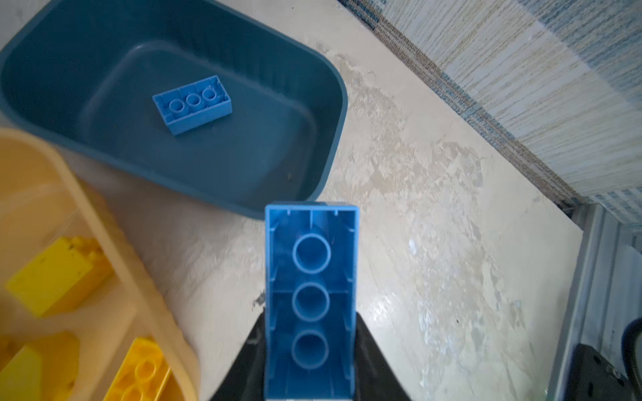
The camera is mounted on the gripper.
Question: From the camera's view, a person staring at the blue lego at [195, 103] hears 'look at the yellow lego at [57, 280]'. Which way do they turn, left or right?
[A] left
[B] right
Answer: [A] left

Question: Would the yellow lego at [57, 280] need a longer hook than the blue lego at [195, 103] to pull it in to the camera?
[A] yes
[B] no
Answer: [B] no

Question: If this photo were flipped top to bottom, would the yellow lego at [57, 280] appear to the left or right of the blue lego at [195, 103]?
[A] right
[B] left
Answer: [B] left

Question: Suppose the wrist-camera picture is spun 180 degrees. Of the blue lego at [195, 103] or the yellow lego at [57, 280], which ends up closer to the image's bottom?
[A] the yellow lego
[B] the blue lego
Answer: [B] the blue lego

